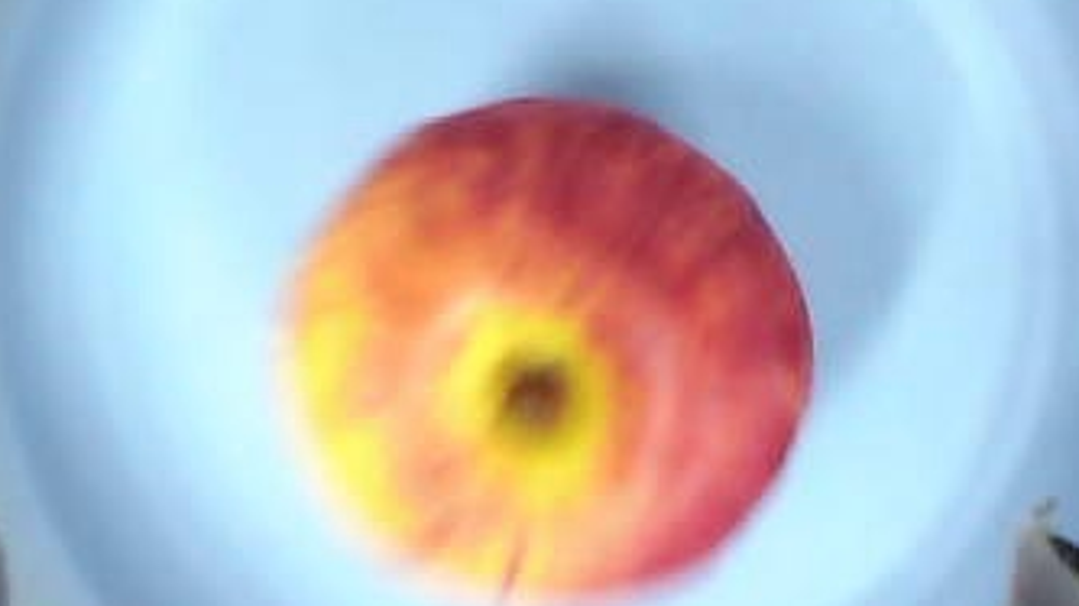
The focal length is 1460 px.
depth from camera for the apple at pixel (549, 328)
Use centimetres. Roughly 18.2 cm from the viewpoint.
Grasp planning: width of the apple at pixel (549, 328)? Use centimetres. That'd be about 6.6 cm.
